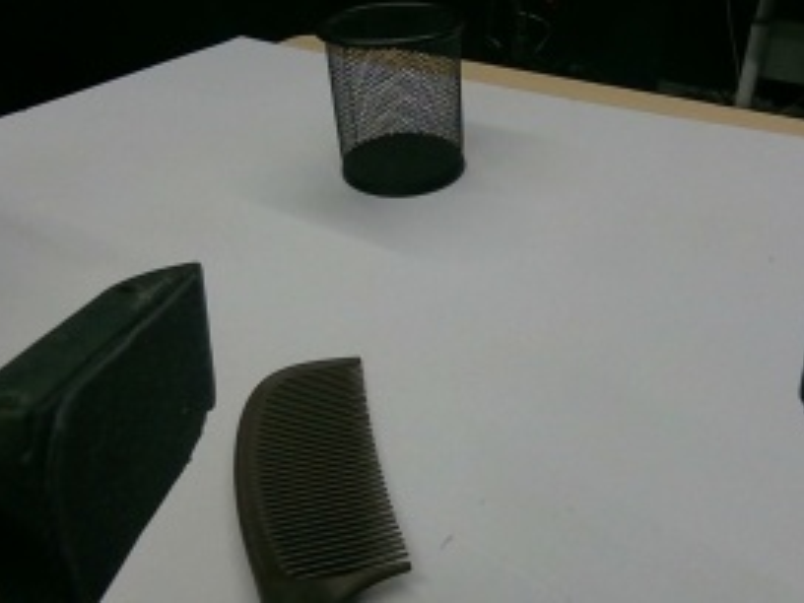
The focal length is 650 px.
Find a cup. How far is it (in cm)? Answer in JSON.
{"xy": [394, 39], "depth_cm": 34.8}
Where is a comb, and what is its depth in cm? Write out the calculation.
Position in the image: (326, 548)
Edge pixels: (237, 502), (378, 468)
Size in pixels = √((378 − 237)² + (502 − 468)²) = 145 px
True size ≈ 4.9 cm
Depth = focal length × true size / size in pixels = 650 × 4.9 / 145 = 22.0 cm
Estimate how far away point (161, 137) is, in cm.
49.4
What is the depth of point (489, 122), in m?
0.495
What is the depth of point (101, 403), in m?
0.061
